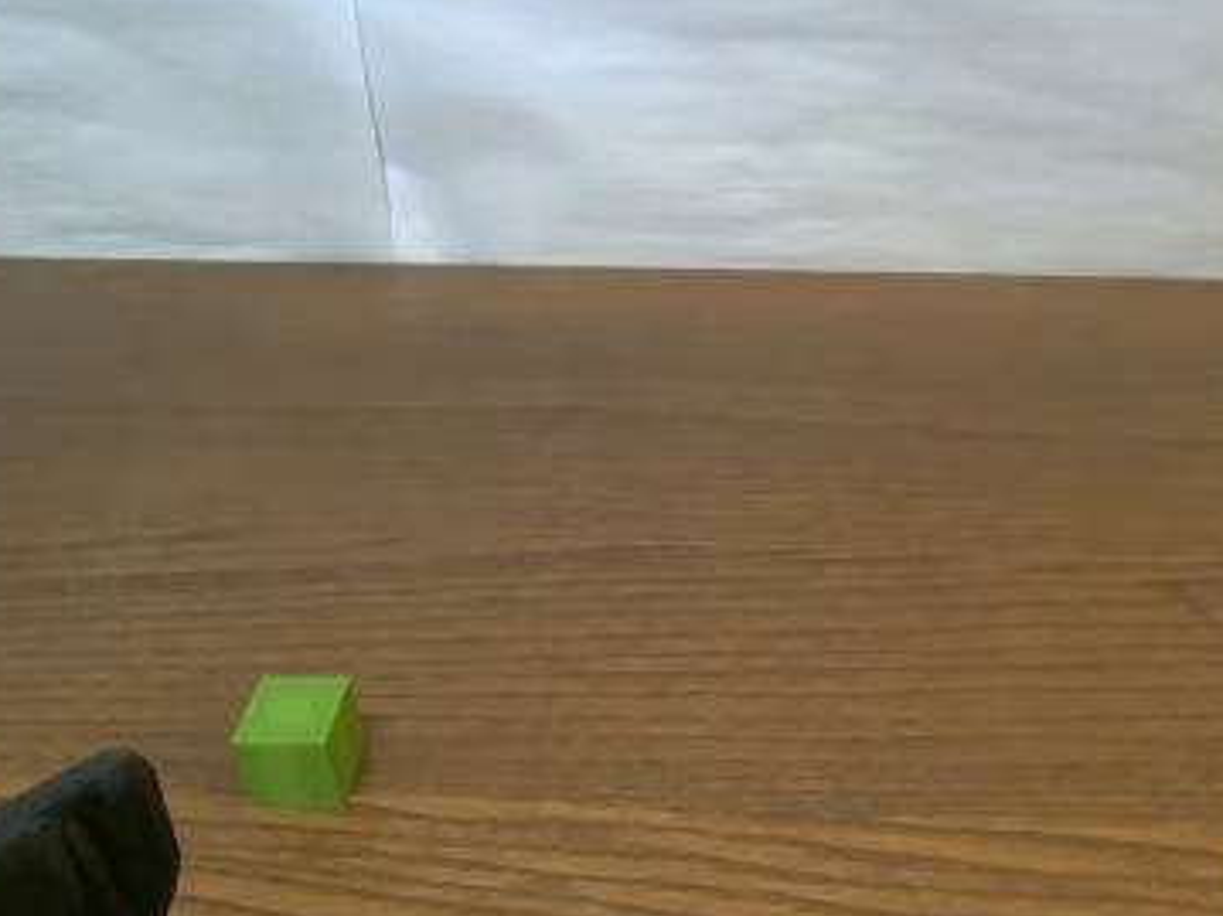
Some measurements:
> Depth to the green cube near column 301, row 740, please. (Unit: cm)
~30.7 centimeters
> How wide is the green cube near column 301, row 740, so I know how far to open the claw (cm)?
~3.5 centimeters
